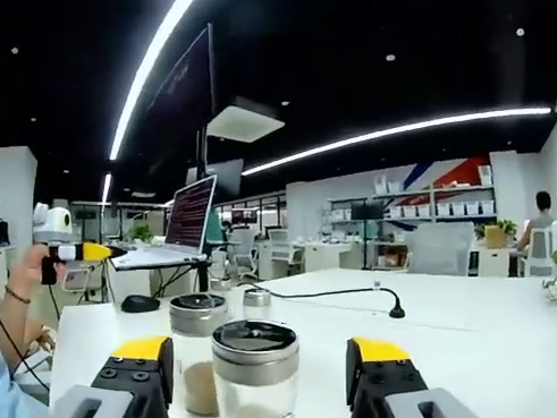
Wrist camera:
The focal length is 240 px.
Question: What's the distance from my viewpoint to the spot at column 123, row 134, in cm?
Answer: I'd say 309.6 cm.

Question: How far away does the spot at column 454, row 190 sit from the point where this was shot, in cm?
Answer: It's 379.9 cm away.

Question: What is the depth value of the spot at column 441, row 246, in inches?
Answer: It's 47.5 in away.

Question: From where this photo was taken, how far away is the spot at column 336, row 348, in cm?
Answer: 32.6 cm, roughly.

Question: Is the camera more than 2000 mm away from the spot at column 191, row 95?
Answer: No.

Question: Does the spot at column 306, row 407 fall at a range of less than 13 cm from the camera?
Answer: No.

